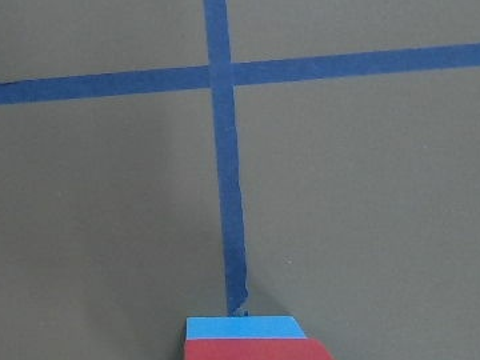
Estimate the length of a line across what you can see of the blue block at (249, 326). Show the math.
True size ≈ 4.7 cm
Edge pixels: (187, 328), (300, 326)
Size in pixels = √((300 - 187)² + (328 - 326)²) = 113 px
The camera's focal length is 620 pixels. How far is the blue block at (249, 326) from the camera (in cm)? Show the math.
Distance = focal length · true size / size in pixels = 620 · 4.7 / 113 = 25.8 cm
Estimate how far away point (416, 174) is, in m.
0.274
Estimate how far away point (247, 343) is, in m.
0.221
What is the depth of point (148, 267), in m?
0.276
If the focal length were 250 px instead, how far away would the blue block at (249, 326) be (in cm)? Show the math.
Distance = focal length · true size / size in pixels = 250 · 4.7 / 113 = 10.4 cm
